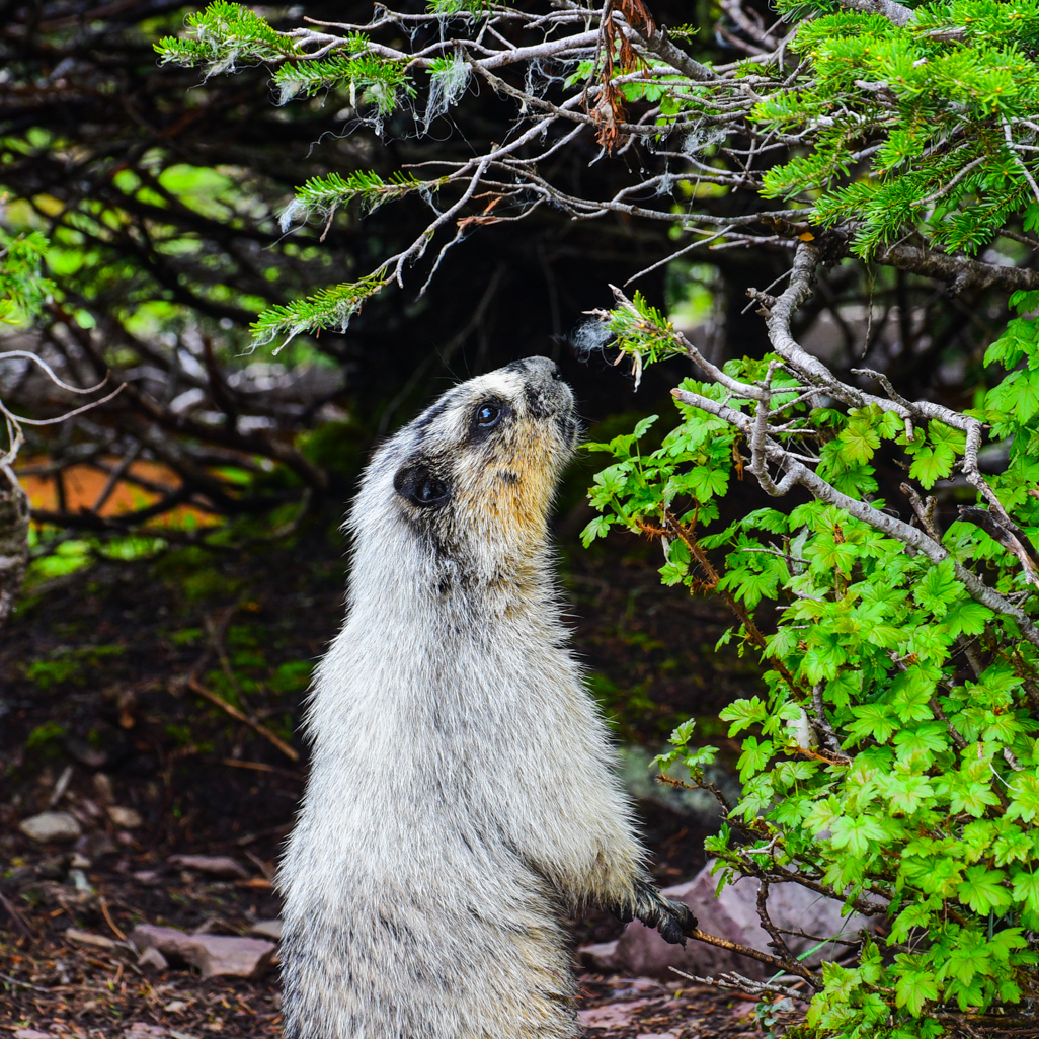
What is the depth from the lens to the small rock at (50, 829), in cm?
1307.0
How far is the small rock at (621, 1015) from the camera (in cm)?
1048.4
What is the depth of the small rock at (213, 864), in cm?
1303.9
